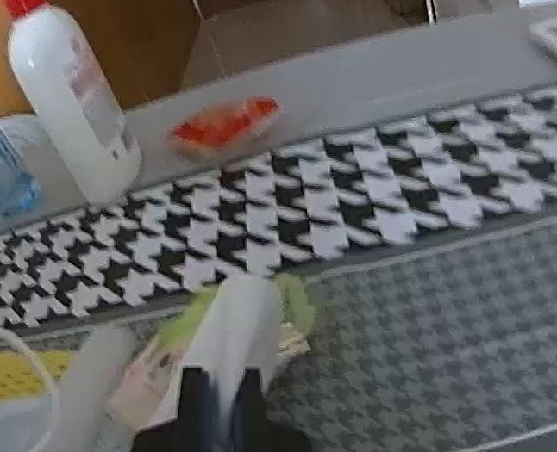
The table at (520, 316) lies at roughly 20.2 cm from the camera.
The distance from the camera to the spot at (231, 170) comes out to 35.4 cm.
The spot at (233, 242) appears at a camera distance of 29.4 cm.
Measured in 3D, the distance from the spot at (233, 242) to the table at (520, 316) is 15.9 cm.
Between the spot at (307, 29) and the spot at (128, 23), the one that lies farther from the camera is the spot at (307, 29).
